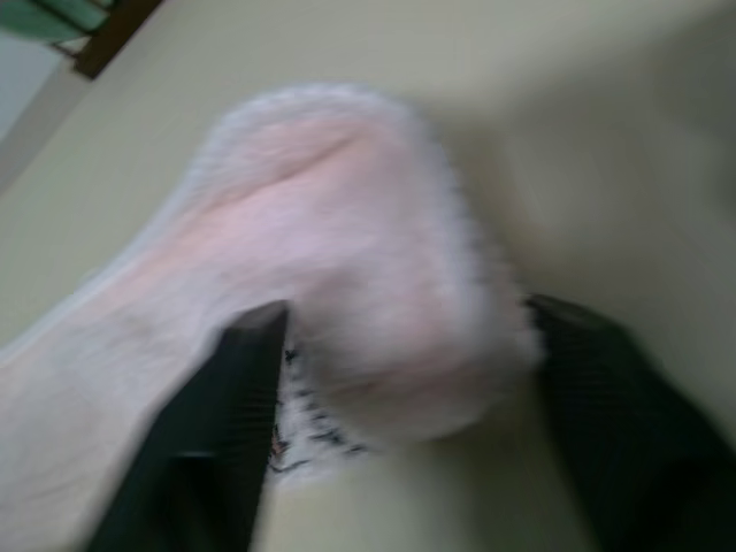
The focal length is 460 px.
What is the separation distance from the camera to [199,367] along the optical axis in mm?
77

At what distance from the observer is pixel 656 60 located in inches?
3.88

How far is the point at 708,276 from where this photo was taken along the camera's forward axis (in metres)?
0.079

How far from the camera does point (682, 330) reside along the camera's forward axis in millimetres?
78

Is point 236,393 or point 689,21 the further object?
point 689,21

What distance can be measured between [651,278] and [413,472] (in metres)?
0.059

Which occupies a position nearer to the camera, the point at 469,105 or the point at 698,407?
the point at 698,407

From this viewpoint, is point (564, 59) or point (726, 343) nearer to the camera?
point (726, 343)

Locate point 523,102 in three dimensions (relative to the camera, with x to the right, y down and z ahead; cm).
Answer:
(4.0, -4.3, 11.3)

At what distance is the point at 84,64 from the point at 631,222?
49.8cm

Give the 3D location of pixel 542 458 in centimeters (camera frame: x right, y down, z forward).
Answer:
(3.2, 3.3, 8.0)

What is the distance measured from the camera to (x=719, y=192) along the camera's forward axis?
3.26 inches

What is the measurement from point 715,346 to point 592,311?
0.019 meters

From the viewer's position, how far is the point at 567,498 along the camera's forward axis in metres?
0.077

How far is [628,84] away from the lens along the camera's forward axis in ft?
0.329

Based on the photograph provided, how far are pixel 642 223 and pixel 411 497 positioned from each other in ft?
0.233

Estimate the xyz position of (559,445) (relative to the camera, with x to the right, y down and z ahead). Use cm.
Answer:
(3.5, 3.0, 7.9)

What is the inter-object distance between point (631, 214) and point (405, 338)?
52 millimetres

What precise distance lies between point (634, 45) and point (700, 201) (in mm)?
43

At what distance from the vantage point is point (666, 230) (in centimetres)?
8.5

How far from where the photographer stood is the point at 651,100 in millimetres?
96
